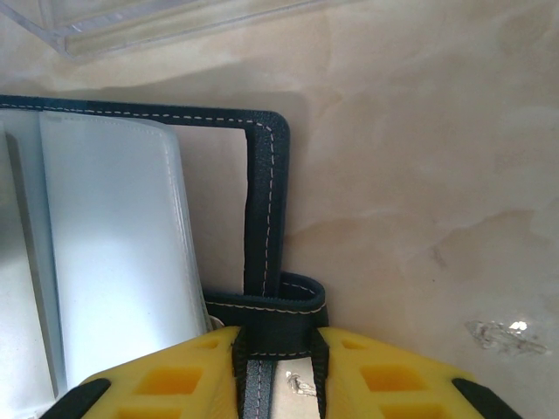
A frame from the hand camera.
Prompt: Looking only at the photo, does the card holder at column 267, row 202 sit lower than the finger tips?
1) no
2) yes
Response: 1

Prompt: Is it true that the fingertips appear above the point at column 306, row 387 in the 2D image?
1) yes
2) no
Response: 1

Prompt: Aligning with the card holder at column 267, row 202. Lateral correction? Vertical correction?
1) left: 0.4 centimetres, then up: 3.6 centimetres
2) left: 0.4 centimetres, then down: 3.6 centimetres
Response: 1

